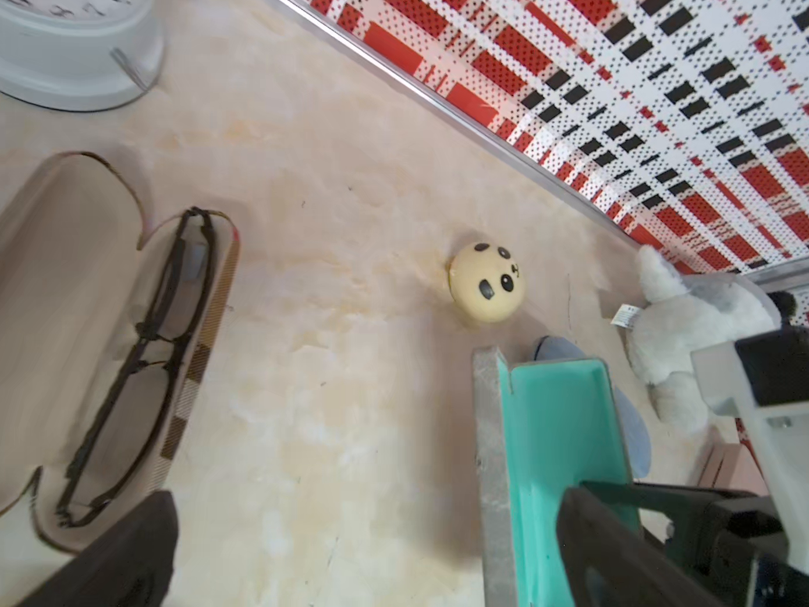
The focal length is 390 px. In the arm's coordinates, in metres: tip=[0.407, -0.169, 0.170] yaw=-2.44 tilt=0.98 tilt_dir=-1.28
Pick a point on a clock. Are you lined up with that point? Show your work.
Clock: pixel (41, 46)
Going straight down, the gripper lands at: (222, 484)
Error right in the picture ~ -0.125 m
Error up in the picture ~ 0.193 m
Picture right, in the arm's axes = (cos(yaw), sin(yaw)) = (cos(-2.44), sin(-2.44)) = (-0.764, -0.645)
Picture up, in the arm's axes = (-sin(yaw), cos(yaw)) = (0.645, -0.764)
Move = error right * picture right + error up * picture up = -0.125 * (-0.764, -0.645) + 0.193 * (0.645, -0.764) = (0.220, -0.067) m
Goal = tip + move = (0.407, -0.169) + (0.220, -0.067) = (0.627, -0.236) m
Length of the move = sqrt(0.220**2 + (-0.067)**2) = 0.230 m
Lined up (within 0.02 m)? 0.230 >= 0.02, so no
